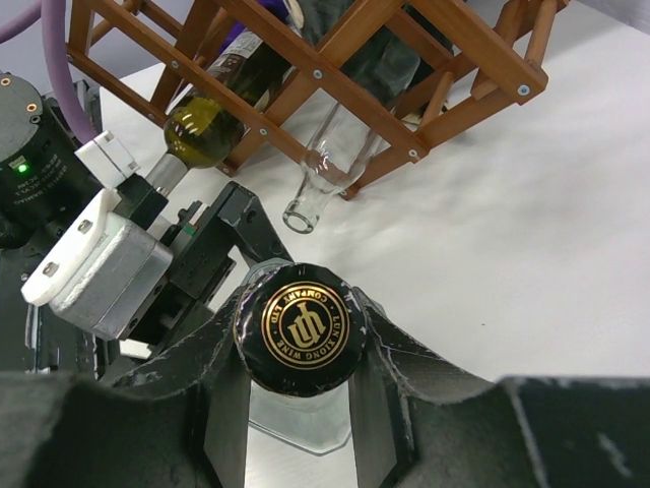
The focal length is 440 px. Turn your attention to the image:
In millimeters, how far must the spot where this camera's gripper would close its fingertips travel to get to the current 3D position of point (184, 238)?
89

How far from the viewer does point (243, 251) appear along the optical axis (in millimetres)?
241

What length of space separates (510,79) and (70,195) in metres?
0.280

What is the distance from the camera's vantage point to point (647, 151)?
44.7 centimetres

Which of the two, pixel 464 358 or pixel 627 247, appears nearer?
pixel 464 358

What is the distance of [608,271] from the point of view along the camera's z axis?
0.376 metres

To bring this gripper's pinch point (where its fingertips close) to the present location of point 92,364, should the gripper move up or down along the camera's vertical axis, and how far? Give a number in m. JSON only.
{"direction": "down", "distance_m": 0.097}

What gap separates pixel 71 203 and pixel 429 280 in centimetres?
29.3

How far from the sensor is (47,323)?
443 millimetres

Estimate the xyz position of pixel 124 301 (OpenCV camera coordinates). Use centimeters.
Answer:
(-7.7, 2.2, 16.4)

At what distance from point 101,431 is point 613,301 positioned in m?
0.410

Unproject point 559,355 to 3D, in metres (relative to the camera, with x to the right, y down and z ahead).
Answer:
(0.179, 0.085, 0.342)

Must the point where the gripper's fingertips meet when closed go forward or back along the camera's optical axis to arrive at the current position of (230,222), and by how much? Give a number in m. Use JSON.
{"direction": "forward", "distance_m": 0.070}

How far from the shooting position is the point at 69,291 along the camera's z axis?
0.149 meters

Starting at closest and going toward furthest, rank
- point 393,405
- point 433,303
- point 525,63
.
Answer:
1. point 393,405
2. point 525,63
3. point 433,303

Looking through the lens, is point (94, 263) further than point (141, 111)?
No

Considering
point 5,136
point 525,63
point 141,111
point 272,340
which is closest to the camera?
point 272,340

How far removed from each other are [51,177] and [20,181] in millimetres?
13

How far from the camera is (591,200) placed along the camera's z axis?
1.390 ft

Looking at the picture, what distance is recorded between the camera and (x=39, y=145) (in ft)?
0.626

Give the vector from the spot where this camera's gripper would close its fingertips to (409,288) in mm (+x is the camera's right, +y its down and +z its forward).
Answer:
(84, 23, 250)

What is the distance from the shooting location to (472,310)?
0.376 meters

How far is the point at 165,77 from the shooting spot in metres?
0.449

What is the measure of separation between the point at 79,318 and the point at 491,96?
298 millimetres

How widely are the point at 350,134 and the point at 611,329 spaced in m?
0.272

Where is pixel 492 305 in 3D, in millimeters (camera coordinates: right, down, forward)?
(141, 52, 376)

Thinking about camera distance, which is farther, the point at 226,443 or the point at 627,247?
the point at 627,247
